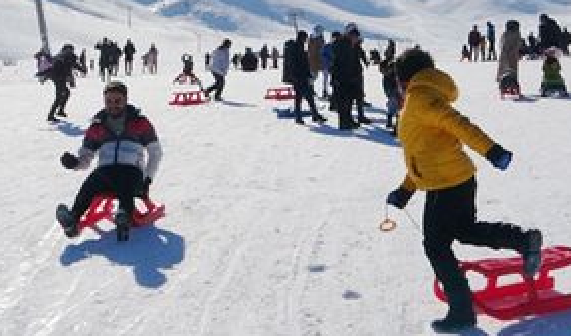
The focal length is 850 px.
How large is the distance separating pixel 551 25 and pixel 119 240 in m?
17.4

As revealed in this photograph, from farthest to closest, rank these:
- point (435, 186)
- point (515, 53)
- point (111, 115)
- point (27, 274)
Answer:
point (515, 53), point (111, 115), point (27, 274), point (435, 186)

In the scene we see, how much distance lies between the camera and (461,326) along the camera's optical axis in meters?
4.98

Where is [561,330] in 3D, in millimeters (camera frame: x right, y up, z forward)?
(1548, -914, 4978)

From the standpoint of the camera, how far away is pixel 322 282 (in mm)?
5901

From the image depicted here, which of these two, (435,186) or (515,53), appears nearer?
(435,186)

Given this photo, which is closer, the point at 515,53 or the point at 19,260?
the point at 19,260

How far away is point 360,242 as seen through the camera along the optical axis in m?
6.97

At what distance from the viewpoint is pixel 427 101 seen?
475cm

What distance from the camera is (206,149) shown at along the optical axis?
1209 cm

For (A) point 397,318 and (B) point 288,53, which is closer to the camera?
(A) point 397,318

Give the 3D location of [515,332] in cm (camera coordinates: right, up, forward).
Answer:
(129, -93, 496)

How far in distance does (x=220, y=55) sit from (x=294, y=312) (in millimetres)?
15111

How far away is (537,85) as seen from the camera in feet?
70.7

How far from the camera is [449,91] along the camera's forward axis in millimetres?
4749

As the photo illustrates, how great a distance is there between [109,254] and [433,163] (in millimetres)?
2957

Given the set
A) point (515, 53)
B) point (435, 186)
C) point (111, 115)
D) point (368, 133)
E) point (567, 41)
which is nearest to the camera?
point (435, 186)

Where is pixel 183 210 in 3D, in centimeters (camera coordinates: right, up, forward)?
(-99, -41, 823)

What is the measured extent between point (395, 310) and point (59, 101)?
1187 cm

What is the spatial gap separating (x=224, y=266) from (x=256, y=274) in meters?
0.32

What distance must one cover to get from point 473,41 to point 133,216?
104 feet

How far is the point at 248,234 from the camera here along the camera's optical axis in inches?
284

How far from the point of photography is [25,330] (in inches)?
196
